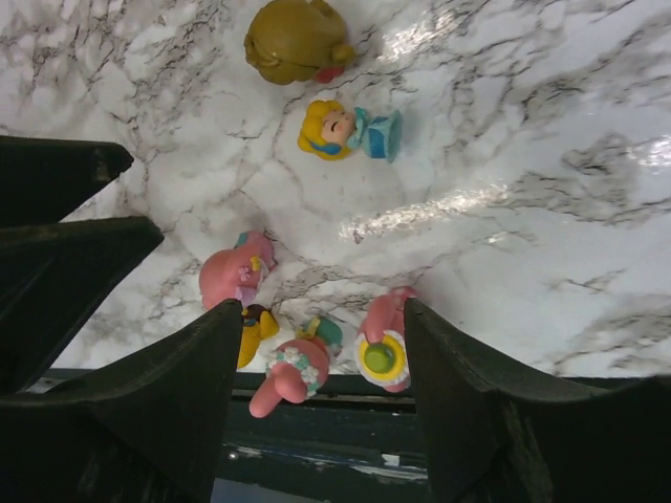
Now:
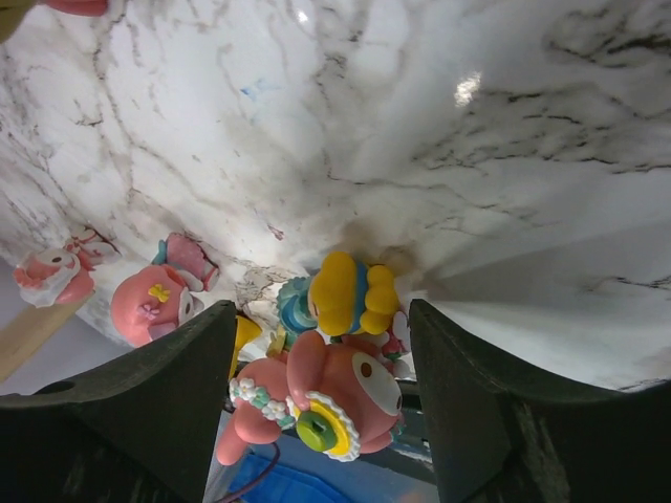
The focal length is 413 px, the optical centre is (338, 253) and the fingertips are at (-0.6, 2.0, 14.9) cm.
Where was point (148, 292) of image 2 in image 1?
[250, 259]
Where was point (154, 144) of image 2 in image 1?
[294, 161]
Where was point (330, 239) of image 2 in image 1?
[401, 246]
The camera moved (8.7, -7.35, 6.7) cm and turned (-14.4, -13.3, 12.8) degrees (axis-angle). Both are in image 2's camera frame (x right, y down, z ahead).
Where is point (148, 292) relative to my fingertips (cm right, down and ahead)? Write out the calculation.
Match in image 1: (250, 259)
Lens distortion: small
Corrected for the turn = (250, 259) rotated by (14.4, 13.3, -12.8) degrees = (338, 164)
Shift in x = 338 − 148 = 190 px
Pixels from centre = 338 − 338 = 0 px
Depth = (focal length × move right − pixels from centre × move ahead) / shift = (413 × 8.7 − 0 × 6.7) / 190 = (3593.1 − 0) / 190 = 3593.1 / 190 = 18.9 cm
Right of the camera = (x − centre x) × depth / focal length = (148 − 338) × 18.9 / 413 = -8.7 cm
Down from the camera = (y − centre y) × depth / focal length = (292 − 253) × 18.9 / 413 = 1.8 cm
From the fingertips = (right, down, depth) − fingertips = (-8.7, 1.8, 18.9) − (-0.6, 2.0, 14.9) = (-8.1, -0.2, 4.0) cm
Between the fingers? no
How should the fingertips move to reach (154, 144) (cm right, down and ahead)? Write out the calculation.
Match in image 1: (294, 161)
Lens distortion: small
Corrected for the turn = (294, 161) rotated by (14.4, 13.3, -12.8) degrees = (357, 47)
Shift in x = 357 − 154 = 203 px
Pixels from centre = 357 − 338 = 19 px
Depth = (focal length × move right − pixels from centre × move ahead) / shift = (413 × 8.7 − 19 × 6.7) / 203 = (3593.1 − 127.3) / 203 = 3465.8 / 203 = 17.1 cm
Right of the camera = (x − centre x) × depth / focal length = (154 − 338) × 17.1 / 413 = -7.6 cm
Down from the camera = (y − centre y) × depth / focal length = (144 − 253) × 17.1 / 413 = -4.5 cm
From the fingertips = (right, down, depth) − fingertips = (-7.6, -4.5, 17.1) − (-0.6, 2.0, 14.9) = (-7.0, -6.5, 2.2) cm
Between the fingers? no
